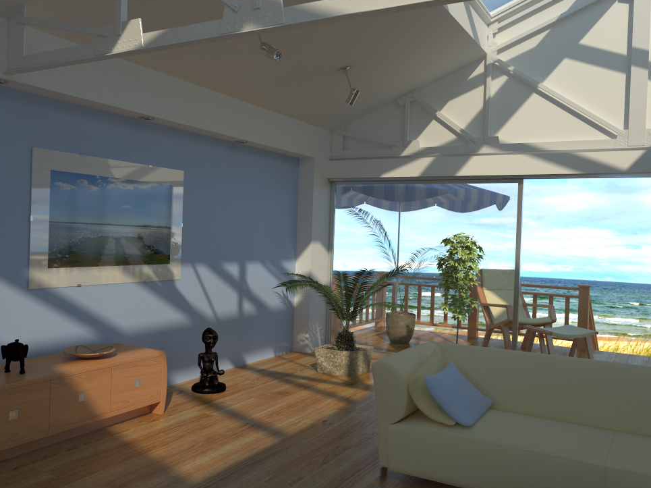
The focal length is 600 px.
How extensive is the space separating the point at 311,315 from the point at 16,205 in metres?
3.60

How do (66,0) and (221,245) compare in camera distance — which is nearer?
(66,0)

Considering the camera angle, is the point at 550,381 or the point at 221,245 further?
the point at 221,245

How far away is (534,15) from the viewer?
19.4 ft

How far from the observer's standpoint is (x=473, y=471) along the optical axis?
3.01 meters

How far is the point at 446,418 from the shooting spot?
10.4 ft

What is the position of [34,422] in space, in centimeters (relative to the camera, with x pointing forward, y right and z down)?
(345, -167, 102)

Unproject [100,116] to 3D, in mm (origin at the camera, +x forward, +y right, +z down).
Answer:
(4417, -1655, -939)

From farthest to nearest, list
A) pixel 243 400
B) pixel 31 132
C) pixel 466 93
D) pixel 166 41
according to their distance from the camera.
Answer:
pixel 466 93
pixel 243 400
pixel 31 132
pixel 166 41

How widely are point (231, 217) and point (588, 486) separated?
12.9 feet

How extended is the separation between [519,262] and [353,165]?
6.90 feet

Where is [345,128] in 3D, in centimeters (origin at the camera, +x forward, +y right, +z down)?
(697, 23, -134)

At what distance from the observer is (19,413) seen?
3.36 metres

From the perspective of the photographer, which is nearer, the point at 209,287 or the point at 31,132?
the point at 31,132

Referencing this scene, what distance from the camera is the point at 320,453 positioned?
144 inches

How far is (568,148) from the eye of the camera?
18.8 ft

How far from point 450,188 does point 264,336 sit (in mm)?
2525

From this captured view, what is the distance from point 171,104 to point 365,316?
131 inches

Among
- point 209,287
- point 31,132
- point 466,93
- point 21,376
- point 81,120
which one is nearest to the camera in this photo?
point 21,376

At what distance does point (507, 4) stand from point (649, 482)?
4.74 meters

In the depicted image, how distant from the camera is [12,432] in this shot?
10.9 feet

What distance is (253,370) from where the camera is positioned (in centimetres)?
582

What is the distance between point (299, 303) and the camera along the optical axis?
680 cm
